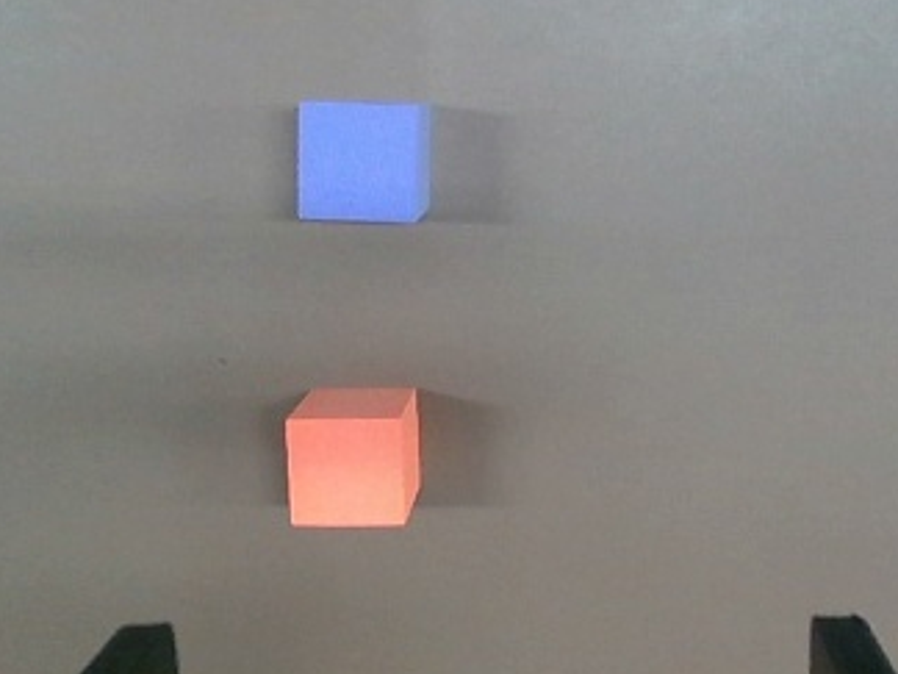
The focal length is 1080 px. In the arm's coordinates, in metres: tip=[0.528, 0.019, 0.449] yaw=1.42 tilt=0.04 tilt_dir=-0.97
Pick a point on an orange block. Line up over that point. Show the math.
Orange block: pixel (353, 436)
Going straight down, the gripper lands at: (562, 240)
Gap right in the image ~ -0.111 m
Gap up in the image ~ -0.097 m
Image right, in the arm's axes = (cos(yaw), sin(yaw)) = (cos(1.42), sin(1.42)) = (0.150, 0.989)
Image up, in the arm's axes = (-sin(yaw), cos(yaw)) = (-0.989, 0.150)
Move = gap right * image right + gap up * image up = -0.111 * (0.150, 0.989) + (-0.097) * (-0.989, 0.150) = (0.079, -0.124) m
Target = tip + move = (0.528, 0.019) + (0.079, -0.124) = (0.607, -0.105) m
Distance to move = sqrt(0.079**2 + (-0.124)**2) = 0.147 m
Lined up before moving (within 0.02 m)? 0.147 >= 0.02, so no
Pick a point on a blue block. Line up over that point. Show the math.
Blue block: pixel (367, 153)
Going straight down, the gripper lands at: (562, 240)
Gap right in the image ~ -0.097 m
Gap up in the image ~ 0.053 m
Image right, in the arm's axes = (cos(yaw), sin(yaw)) = (cos(1.42), sin(1.42)) = (0.150, 0.989)
Image up, in the arm's axes = (-sin(yaw), cos(yaw)) = (-0.989, 0.150)
Move = gap right * image right + gap up * image up = -0.097 * (0.150, 0.989) + 0.053 * (-0.989, 0.150) = (-0.067, -0.088) m
Target = tip + move = (0.528, 0.019) + (-0.067, -0.088) = (0.461, -0.069) m
Distance to move = sqrt((-0.067)**2 + (-0.088)**2) = 0.111 m
Lined up before moving (within 0.02 m)? 0.111 >= 0.02, so no
